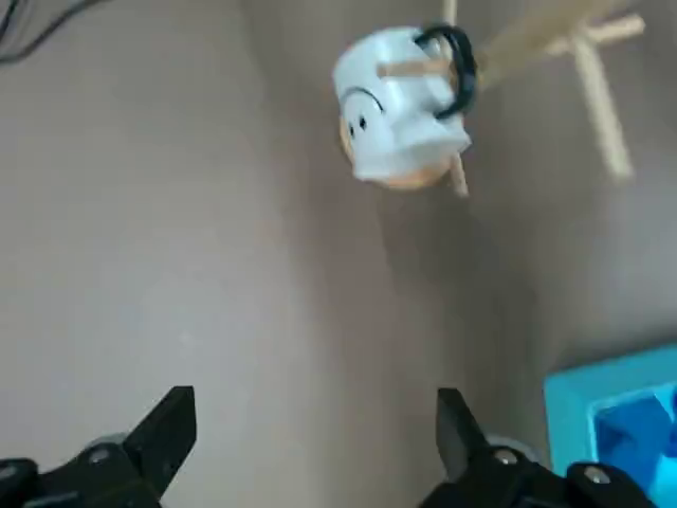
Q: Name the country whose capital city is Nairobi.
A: Nairobi is the capital of Kenya.
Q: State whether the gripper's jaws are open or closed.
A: open
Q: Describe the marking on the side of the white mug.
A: It has a simple face drawn in black, with small dark eyes and a curved line.
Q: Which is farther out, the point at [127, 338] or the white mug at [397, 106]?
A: the point at [127, 338]
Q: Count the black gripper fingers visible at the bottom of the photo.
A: There are two black gripper fingers.
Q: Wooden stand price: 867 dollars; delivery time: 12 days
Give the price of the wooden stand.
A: 867 dollars
